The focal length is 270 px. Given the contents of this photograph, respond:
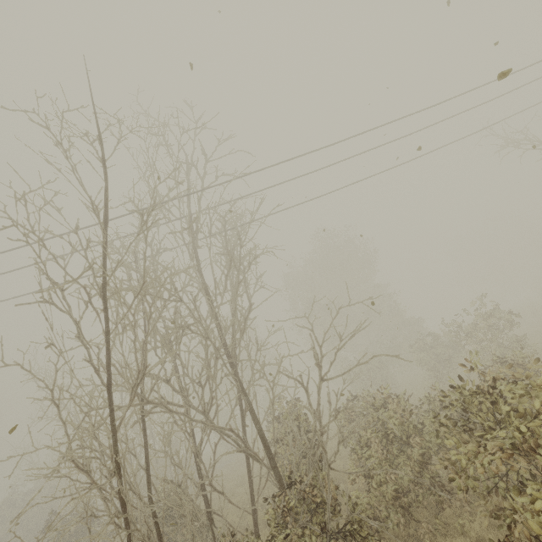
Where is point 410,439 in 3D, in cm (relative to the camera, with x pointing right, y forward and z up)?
(355, 691, -429)

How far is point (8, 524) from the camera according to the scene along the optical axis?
20500 millimetres

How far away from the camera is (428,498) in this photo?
22.4 ft

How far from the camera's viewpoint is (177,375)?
702 centimetres

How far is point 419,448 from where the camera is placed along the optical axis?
22.0 feet

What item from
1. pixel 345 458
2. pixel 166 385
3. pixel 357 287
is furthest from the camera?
pixel 357 287

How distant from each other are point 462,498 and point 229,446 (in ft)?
89.7

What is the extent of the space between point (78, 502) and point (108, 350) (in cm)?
239

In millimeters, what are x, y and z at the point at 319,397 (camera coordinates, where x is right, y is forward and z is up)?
(1126, 6266, -2927)

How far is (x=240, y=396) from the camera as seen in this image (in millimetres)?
7668

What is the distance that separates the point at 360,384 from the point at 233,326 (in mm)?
18134

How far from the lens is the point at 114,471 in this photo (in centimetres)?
342

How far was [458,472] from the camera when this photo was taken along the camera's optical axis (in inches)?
178

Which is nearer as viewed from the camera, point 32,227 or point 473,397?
point 32,227

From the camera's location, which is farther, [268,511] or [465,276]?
[465,276]

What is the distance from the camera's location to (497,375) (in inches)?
196

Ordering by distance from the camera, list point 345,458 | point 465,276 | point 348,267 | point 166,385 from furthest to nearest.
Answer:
point 465,276 > point 348,267 > point 166,385 > point 345,458

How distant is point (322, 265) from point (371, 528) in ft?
82.8

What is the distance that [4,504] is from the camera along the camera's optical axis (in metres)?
22.0

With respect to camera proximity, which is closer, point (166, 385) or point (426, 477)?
point (426, 477)
